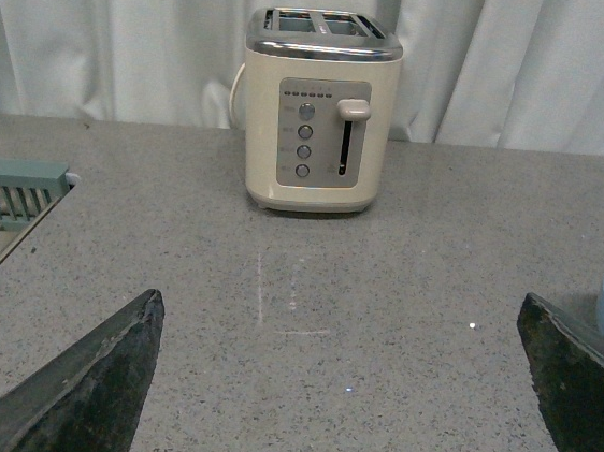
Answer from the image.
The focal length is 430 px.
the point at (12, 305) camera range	14 in
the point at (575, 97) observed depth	26 in
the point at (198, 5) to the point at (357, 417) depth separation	13 in
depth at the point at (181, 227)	18 in
